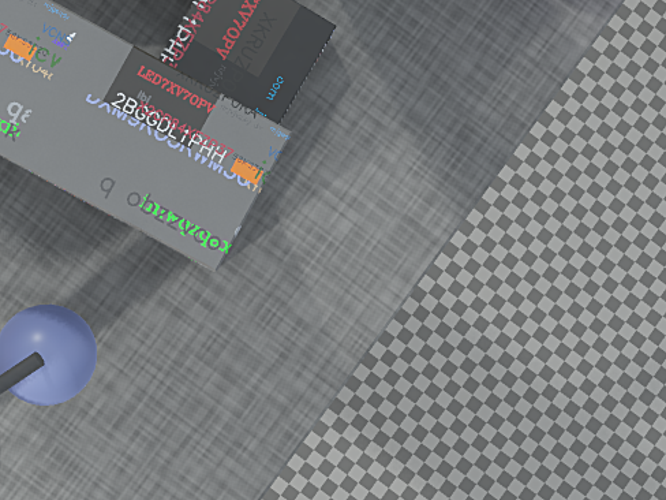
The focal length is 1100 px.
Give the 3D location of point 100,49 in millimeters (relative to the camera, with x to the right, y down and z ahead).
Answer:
(-82, -70, 382)

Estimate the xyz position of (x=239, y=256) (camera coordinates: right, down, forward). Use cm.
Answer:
(-5.1, 0.3, 60.0)

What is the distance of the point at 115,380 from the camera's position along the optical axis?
0.591m

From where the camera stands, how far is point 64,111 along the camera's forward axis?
0.380 m

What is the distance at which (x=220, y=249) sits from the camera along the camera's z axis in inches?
15.17

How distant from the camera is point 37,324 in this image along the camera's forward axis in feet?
1.466

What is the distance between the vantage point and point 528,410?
1.557 m

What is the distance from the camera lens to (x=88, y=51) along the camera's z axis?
38.1 cm

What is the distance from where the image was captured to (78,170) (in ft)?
1.247

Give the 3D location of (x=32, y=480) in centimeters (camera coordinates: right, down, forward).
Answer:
(-16.2, 12.4, 58.5)

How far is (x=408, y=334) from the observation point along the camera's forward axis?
5.052 ft

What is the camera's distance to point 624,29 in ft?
5.195
